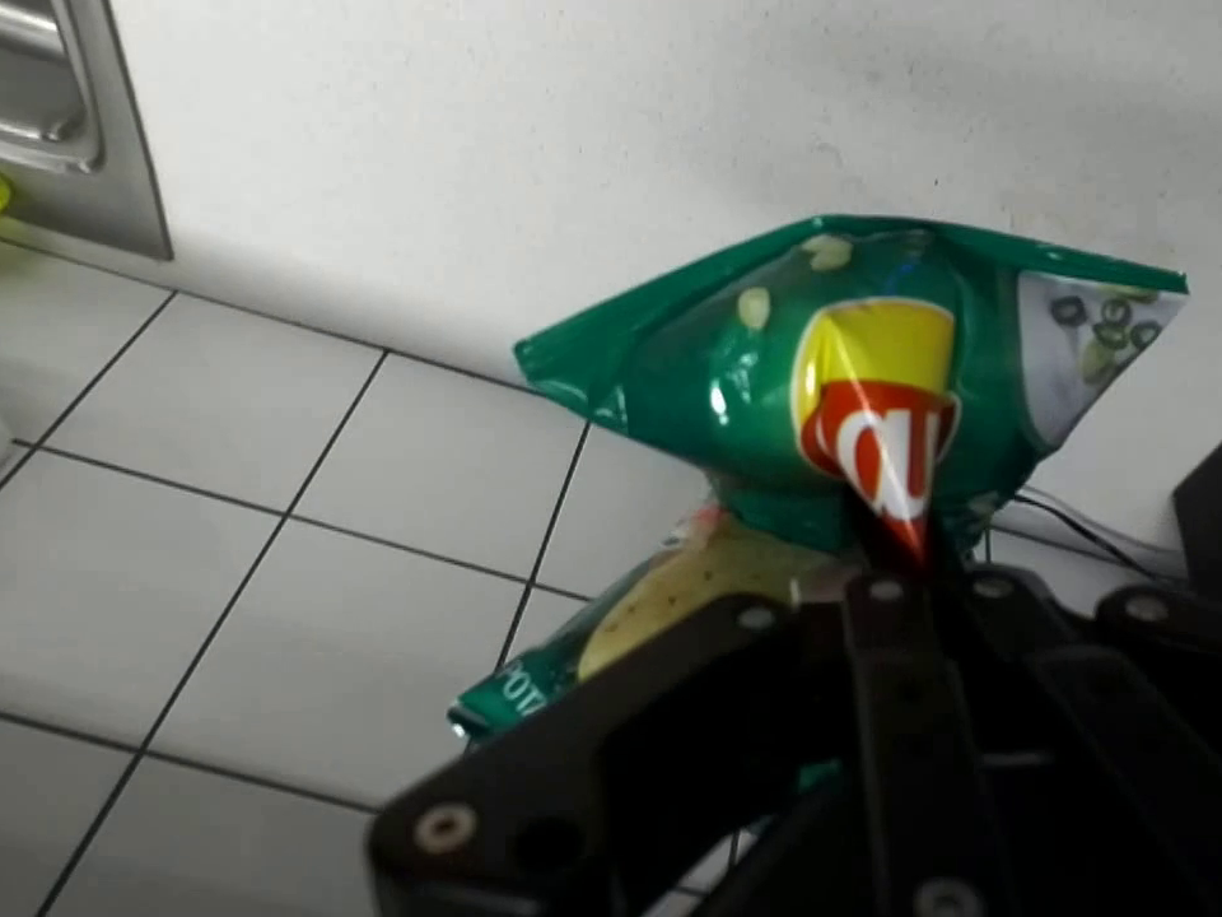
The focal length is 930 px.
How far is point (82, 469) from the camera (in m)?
0.731
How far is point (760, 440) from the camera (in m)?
0.160
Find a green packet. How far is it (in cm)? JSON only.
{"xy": [876, 354], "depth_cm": 15.1}
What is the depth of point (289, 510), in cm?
75.3
